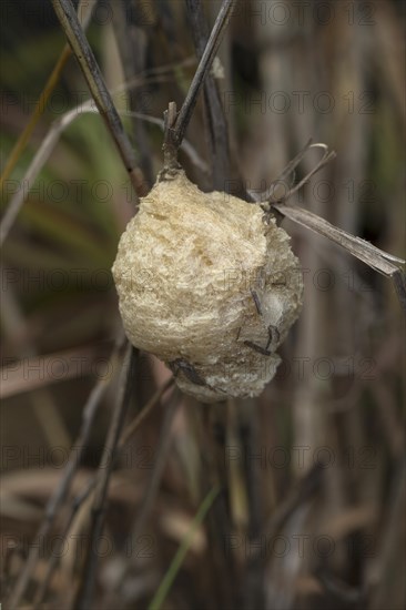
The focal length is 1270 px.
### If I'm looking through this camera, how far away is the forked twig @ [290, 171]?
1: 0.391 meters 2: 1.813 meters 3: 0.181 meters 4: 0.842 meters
3: 0.181 meters

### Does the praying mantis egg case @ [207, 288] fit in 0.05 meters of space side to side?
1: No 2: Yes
2: Yes

